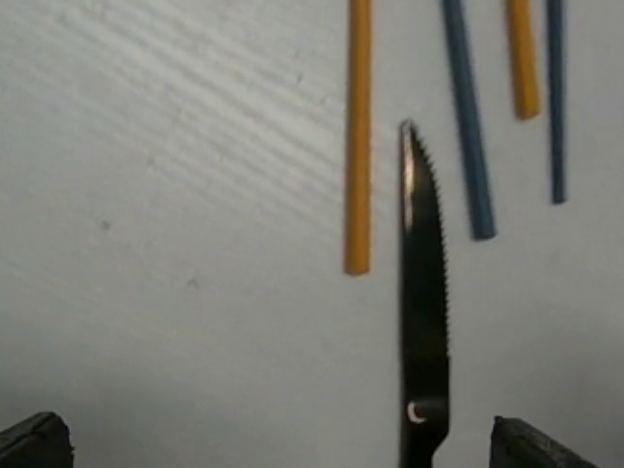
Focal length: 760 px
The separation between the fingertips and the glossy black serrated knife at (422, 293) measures 14.7 centimeters.
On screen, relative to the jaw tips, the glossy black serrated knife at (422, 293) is higher.
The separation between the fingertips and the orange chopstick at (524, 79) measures 19.2 centimeters.
